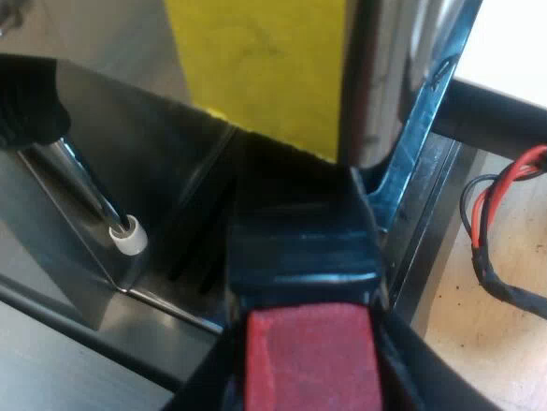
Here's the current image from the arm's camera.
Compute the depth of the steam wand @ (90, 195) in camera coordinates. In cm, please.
Close to 21.0 centimetres.

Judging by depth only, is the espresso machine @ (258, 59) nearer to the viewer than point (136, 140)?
Yes

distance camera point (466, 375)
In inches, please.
11.3 inches.

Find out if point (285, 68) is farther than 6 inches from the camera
No

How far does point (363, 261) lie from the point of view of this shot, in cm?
9.0 centimetres.

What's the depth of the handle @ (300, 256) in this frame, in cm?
9.1 centimetres, roughly.

